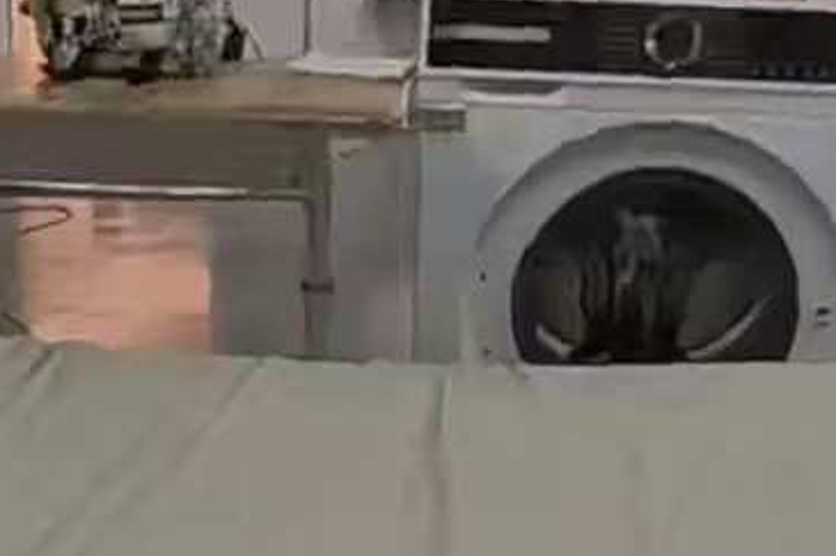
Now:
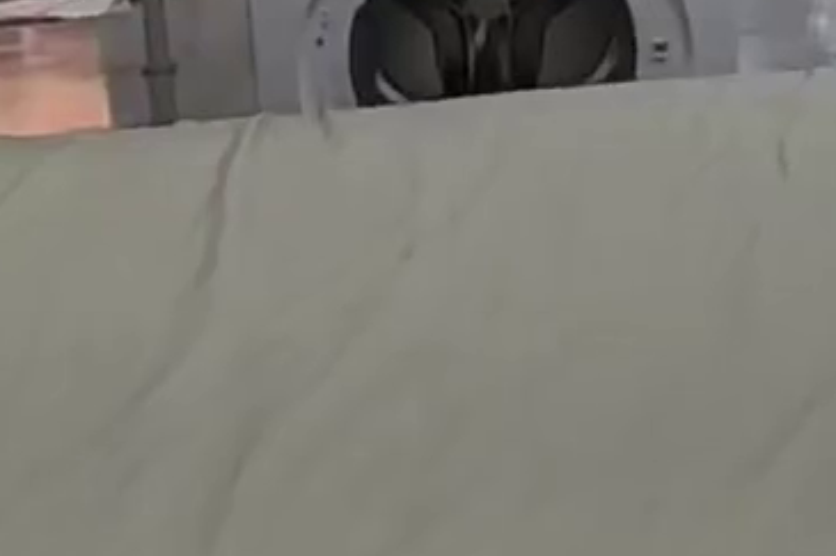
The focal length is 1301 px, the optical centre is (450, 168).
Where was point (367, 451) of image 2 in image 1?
out of view
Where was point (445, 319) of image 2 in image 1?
out of view
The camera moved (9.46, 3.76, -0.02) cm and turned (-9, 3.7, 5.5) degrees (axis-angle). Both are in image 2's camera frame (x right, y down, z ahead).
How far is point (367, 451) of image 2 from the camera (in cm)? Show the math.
Match in image 1: out of view, so can't triangulate
Depth by eye ≈ 51.1 cm
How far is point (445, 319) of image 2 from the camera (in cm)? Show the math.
Match in image 1: out of view, so can't triangulate
Depth by eye ≈ 62.3 cm
